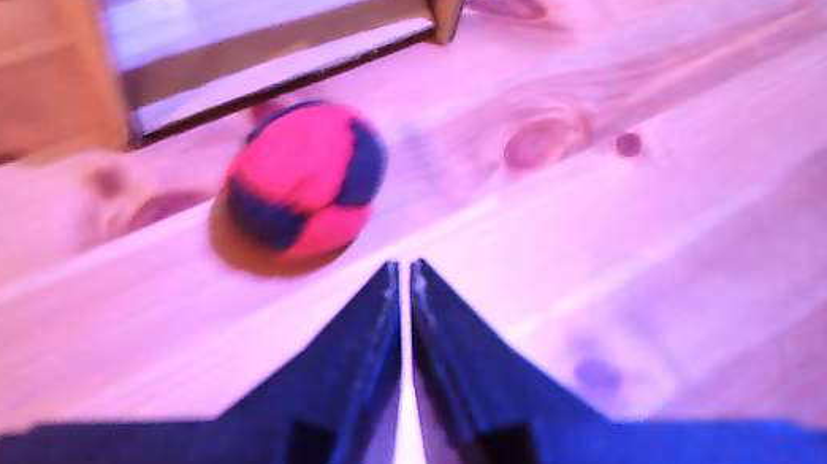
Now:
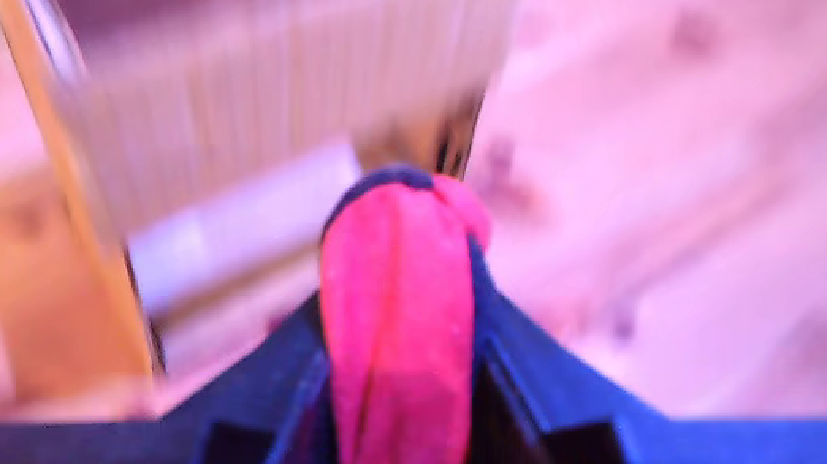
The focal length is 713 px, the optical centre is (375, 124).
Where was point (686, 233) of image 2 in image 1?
[706, 61]
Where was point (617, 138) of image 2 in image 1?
out of view
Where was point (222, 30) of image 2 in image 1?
out of view
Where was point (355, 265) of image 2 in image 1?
moved
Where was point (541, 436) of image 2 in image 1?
on the gripper
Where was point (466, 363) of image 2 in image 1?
on the gripper
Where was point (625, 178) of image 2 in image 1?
[647, 1]
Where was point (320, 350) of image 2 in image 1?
on the gripper
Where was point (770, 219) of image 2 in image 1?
[796, 55]
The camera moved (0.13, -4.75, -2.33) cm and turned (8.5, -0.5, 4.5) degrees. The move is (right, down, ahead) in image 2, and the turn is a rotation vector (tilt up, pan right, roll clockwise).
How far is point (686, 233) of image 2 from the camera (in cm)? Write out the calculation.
Match in image 1: (706, 61)
Lens distortion: small
Without the rotation = (706, 61) rotated by (-8.5, 0.5, -4.5) degrees = (710, 141)
Parallax in y = 141 - 233 = -92 px
Pixels from centre = 141 - 124 = 17 px
Depth = (focal length × move down - pixels from centre × move ahead) / parallax = (713 × (-4.75) - 17 × (-2.33)) / (-92) = (-3386.75 - (-39.61)) / (-92) = -3347.14 / (-92) = 36.4 cm
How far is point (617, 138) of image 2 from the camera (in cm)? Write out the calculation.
Match in image 1: out of view, so can't triangulate
Depth by eye ≈ 40.2 cm
